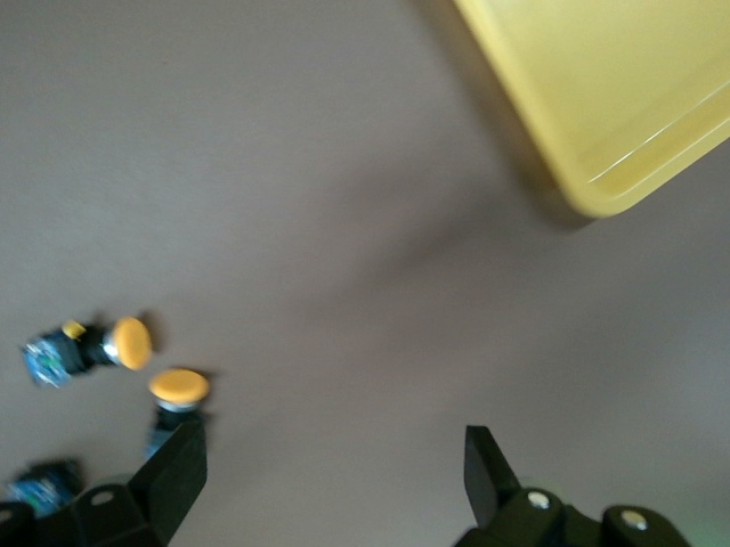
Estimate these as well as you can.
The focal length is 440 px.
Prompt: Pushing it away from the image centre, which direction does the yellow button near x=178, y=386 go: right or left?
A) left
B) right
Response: A

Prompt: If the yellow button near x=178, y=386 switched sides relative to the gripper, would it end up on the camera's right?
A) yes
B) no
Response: A

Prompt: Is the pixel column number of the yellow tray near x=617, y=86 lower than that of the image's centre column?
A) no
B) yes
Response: A

